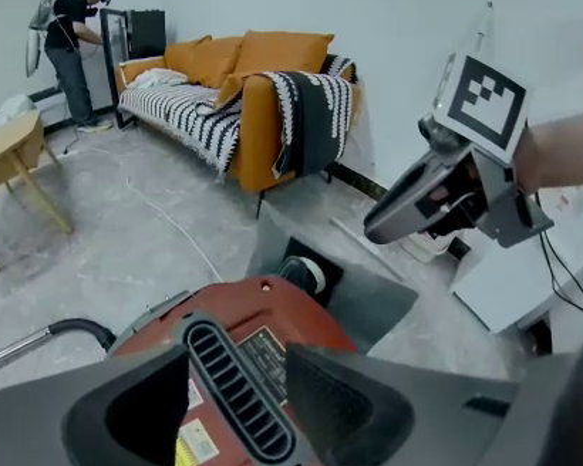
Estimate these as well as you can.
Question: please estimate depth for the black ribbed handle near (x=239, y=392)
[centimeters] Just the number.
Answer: 10.8

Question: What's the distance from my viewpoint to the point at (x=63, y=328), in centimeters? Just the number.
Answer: 37.2

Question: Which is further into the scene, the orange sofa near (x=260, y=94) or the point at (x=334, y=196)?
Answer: point at (x=334, y=196)

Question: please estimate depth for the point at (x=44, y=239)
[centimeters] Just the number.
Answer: 55.5

